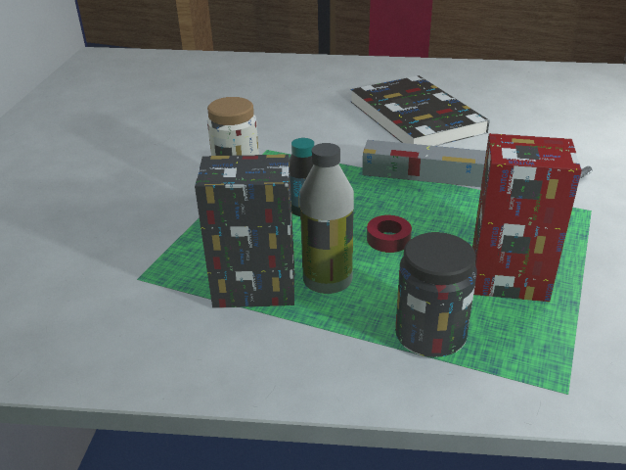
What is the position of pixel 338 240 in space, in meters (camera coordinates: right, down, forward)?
(0.029, 0.006, 0.721)

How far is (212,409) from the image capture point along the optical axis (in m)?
0.629

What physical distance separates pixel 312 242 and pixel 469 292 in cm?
18.4

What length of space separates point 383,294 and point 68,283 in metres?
0.370

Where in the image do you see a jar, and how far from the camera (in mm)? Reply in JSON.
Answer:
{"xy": [435, 294], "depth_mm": 619}

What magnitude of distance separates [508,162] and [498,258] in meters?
0.117

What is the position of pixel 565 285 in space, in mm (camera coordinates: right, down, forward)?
(298, 59, 762)

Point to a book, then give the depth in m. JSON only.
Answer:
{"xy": [419, 112], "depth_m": 1.103}

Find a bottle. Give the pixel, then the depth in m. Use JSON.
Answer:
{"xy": [327, 223], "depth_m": 0.705}

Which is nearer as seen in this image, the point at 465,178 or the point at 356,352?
the point at 356,352

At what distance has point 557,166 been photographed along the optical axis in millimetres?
644

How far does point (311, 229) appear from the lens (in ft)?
2.349

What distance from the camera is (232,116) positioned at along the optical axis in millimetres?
820

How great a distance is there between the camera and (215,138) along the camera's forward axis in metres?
0.841

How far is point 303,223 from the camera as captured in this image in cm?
72.3

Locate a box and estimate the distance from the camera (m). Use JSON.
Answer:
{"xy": [424, 163], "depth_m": 0.945}

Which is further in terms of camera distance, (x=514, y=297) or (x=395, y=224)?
(x=395, y=224)

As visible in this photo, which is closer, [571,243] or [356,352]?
[356,352]

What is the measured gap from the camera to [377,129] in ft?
3.631

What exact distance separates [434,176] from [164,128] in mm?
469

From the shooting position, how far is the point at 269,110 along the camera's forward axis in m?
1.177
